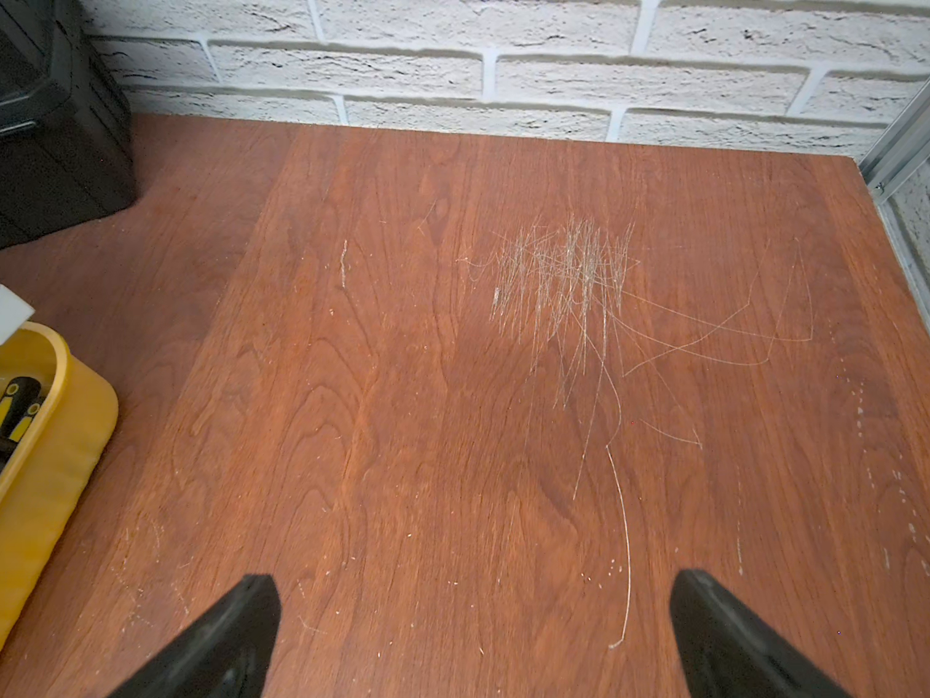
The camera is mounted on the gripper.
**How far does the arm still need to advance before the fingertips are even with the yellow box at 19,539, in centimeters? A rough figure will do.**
11 centimeters along the approach axis.

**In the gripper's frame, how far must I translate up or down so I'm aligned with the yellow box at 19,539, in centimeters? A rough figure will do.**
The gripper should go 11 centimeters down.

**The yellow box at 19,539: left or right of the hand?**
It's left for the yellow box at 19,539.

